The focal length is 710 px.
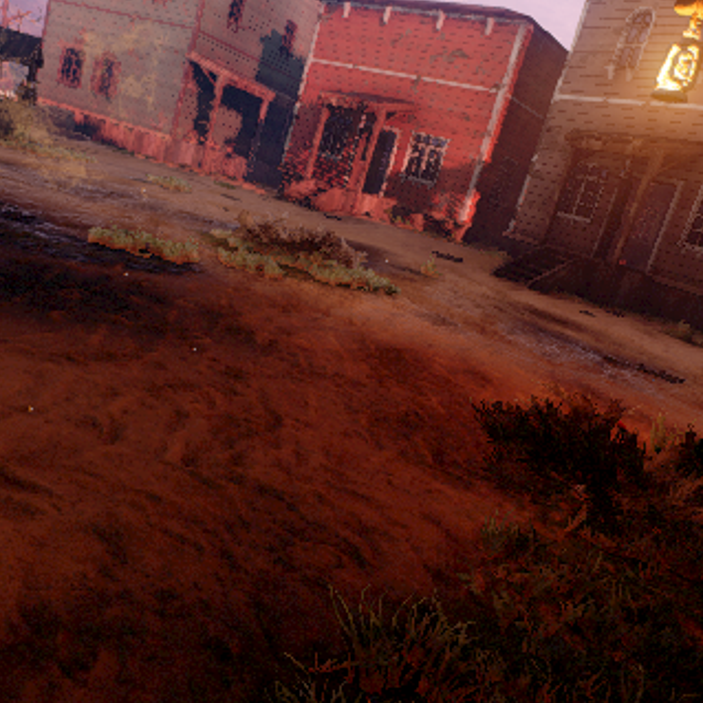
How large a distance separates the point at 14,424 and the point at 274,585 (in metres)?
1.25

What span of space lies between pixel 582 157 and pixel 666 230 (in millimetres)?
2670

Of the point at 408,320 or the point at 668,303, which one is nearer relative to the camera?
the point at 408,320

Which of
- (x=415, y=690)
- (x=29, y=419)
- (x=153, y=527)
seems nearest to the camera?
(x=415, y=690)

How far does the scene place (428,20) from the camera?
75.0 ft

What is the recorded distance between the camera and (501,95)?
2150 centimetres

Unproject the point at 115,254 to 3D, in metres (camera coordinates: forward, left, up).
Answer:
(6.63, 2.26, 0.93)

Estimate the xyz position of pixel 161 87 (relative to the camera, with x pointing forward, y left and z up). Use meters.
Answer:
(26.93, 7.38, 10.26)

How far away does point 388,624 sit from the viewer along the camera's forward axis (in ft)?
7.25

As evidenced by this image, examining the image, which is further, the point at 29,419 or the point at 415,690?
the point at 29,419

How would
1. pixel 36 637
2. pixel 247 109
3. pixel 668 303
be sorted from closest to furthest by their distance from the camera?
pixel 36 637
pixel 668 303
pixel 247 109

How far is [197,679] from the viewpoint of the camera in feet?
5.71

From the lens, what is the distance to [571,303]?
607 inches

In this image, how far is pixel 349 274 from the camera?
8916 millimetres

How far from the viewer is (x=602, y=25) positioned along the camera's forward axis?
1928cm

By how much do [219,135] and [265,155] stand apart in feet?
12.2

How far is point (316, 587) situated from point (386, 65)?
24.0 m

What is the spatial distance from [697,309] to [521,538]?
1552cm

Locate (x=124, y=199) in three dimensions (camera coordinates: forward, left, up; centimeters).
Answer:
(1058, 347, 232)

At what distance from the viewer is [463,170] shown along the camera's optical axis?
2230 cm

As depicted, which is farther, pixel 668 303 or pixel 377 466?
pixel 668 303

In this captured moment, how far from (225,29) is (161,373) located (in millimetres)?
27172

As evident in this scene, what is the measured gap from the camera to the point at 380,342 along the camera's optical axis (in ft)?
20.3
